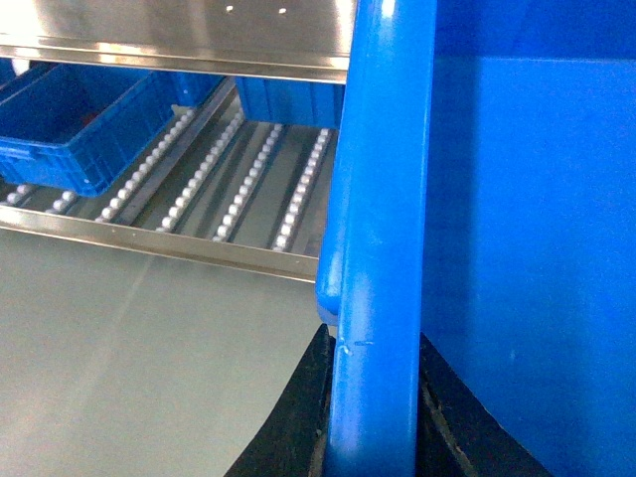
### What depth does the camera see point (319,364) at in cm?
About 7.9 centimeters

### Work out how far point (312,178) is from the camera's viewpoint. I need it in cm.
About 110.8 centimeters

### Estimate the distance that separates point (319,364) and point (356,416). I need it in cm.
About 1.4 centimeters

